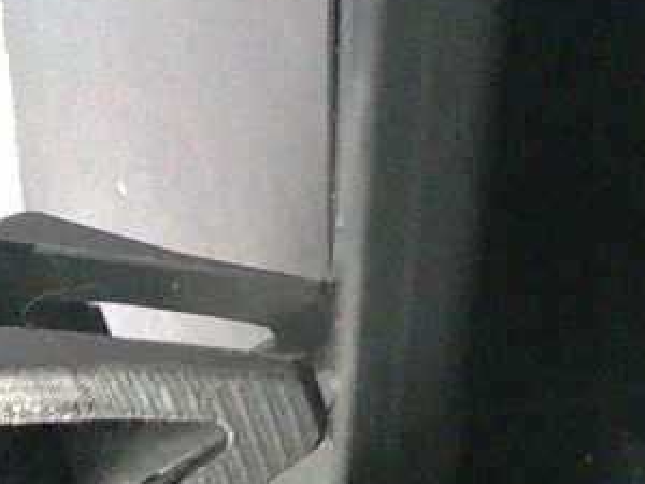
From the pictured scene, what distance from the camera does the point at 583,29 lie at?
102mm

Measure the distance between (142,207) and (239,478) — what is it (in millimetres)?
174

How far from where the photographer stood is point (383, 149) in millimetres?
66

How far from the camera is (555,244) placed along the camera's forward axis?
113mm

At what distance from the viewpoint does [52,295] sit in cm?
17.6

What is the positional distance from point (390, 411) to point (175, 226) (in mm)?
204

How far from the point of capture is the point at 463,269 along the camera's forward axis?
68mm

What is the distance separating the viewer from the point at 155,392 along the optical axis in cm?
13.2

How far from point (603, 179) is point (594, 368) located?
0.026m

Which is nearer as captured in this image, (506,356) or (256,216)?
(506,356)

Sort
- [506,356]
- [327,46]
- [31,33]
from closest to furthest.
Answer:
1. [506,356]
2. [327,46]
3. [31,33]

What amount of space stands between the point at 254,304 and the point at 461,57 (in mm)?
111

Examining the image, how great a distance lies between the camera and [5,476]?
154 millimetres

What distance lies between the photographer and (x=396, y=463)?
7.3 centimetres

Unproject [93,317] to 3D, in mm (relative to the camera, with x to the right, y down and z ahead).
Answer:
(-51, 17, 189)

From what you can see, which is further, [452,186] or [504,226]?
[504,226]

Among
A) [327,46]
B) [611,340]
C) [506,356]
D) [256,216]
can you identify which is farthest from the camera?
[256,216]

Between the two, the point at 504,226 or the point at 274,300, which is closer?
the point at 504,226

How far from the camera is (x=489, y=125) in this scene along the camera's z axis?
66mm

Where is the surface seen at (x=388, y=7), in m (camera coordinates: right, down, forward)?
(0.005, -0.017, 0.063)

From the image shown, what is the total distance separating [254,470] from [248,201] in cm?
8.6

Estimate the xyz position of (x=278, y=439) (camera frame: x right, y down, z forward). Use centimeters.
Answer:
(-0.7, 3.2, 13.6)

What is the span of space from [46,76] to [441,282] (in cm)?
38.8
